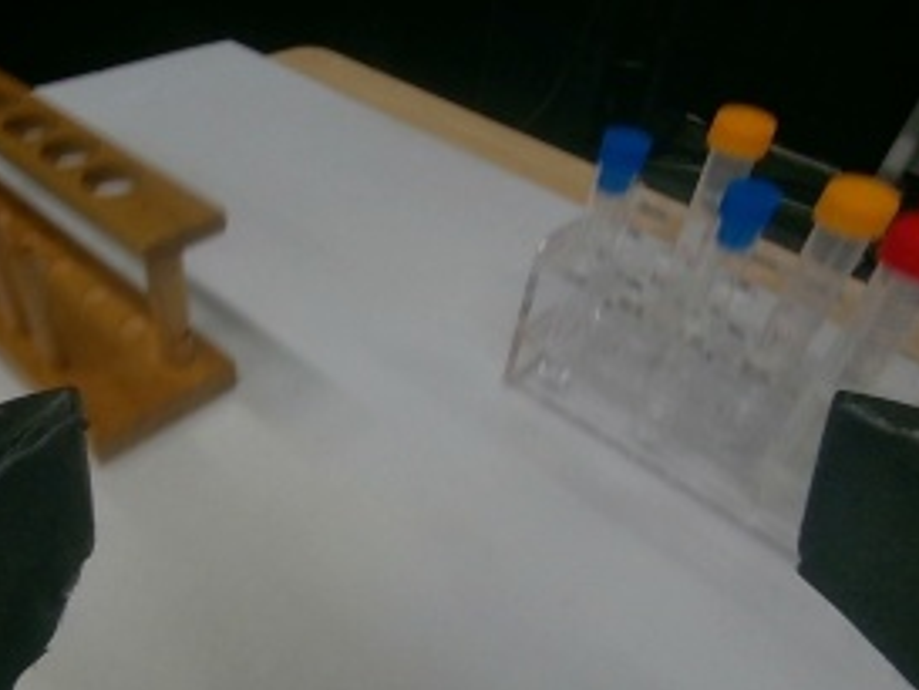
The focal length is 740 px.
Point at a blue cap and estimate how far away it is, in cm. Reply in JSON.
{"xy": [749, 196], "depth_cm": 23.2}
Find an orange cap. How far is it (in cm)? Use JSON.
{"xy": [860, 203], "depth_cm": 22.4}
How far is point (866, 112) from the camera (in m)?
1.853
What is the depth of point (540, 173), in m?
0.531
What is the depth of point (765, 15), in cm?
187.5
